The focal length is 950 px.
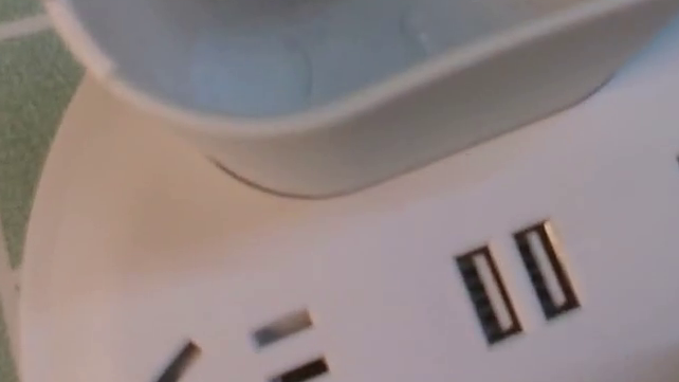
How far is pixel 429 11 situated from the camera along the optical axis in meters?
0.131

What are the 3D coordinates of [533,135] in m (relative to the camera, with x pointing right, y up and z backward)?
(0.025, 0.007, -0.124)

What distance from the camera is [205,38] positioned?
131 millimetres

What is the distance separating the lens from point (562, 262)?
122mm

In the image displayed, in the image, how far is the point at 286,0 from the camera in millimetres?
133

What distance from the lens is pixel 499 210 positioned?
123mm

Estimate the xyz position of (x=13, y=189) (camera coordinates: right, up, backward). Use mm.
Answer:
(-46, 0, -145)

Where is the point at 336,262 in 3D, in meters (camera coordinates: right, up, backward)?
(0.000, -0.009, -0.124)

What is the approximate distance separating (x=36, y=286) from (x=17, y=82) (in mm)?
34

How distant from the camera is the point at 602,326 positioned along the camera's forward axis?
12.0 cm

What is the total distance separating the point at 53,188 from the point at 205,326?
2.7cm

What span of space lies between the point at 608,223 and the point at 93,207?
0.067 metres

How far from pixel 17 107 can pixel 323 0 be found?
4.8 cm

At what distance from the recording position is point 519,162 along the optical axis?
4.85 inches

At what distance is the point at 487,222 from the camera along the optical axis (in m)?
0.123

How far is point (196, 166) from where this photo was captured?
0.128 m
